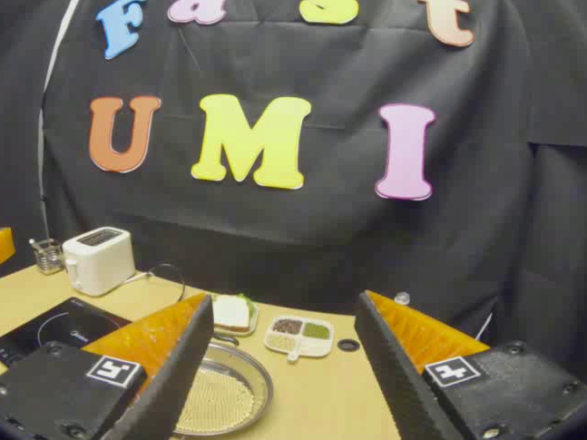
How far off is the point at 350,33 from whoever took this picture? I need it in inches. I'd estimate 30.0 inches.
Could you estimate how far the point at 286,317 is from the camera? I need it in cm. Roughly 73.4 centimeters from the viewpoint.
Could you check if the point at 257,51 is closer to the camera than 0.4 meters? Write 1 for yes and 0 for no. 0
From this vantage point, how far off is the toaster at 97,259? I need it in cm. About 66.2 centimeters.
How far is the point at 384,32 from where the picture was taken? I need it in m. Estimated at 0.740 meters.
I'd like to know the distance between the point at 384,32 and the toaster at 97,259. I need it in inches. Close to 46.3 inches.
